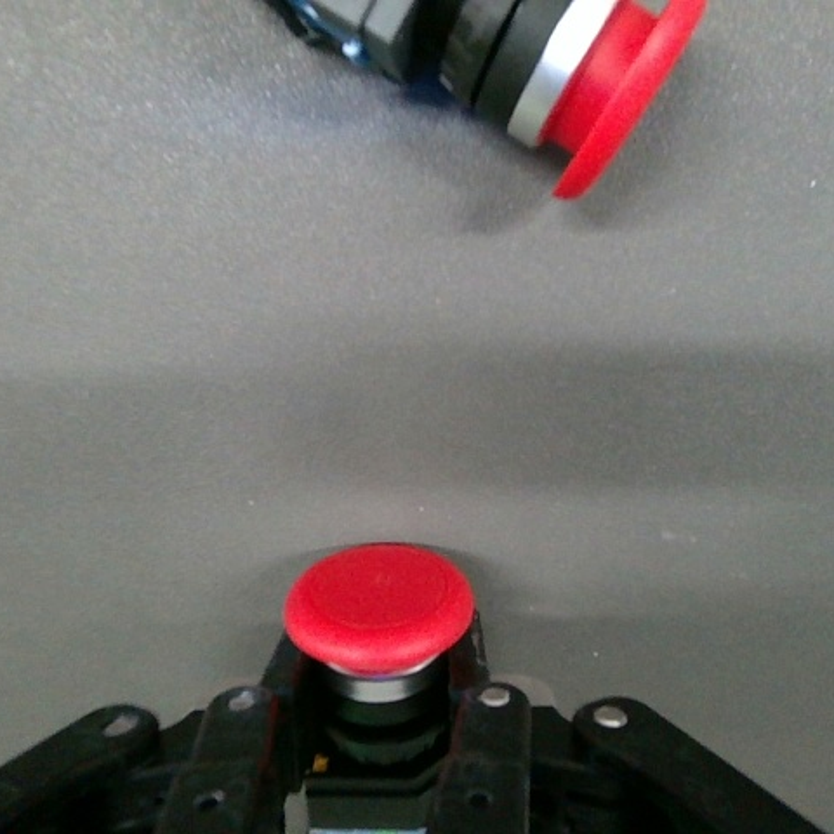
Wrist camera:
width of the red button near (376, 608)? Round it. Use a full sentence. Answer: The width across the red button near (376, 608) works out to 4 cm.
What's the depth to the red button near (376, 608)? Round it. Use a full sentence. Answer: The camera sees the red button near (376, 608) at a depth of 13 cm.
